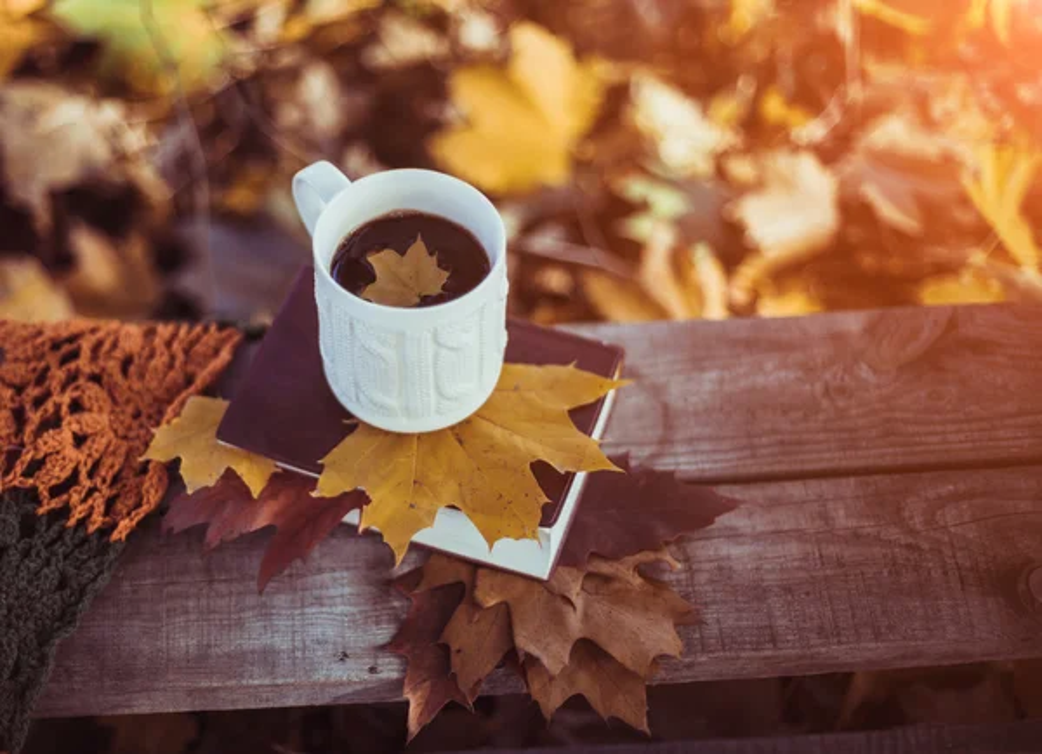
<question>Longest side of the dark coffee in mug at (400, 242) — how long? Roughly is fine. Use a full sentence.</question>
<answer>Lengthwise, the dark coffee in mug at (400, 242) comes in at around 0.07 meters.</answer>
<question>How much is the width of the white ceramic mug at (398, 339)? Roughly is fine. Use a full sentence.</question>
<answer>To fit around the white ceramic mug at (398, 339), the fingers should spread 0.09 meters.</answer>
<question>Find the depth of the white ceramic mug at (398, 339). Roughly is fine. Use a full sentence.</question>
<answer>In camera coordinates, the white ceramic mug at (398, 339) has a depth of 0.62 meters.</answer>
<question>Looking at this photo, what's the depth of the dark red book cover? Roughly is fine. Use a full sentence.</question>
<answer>The z-distance from the camera to the dark red book cover is 0.69 meters.</answer>
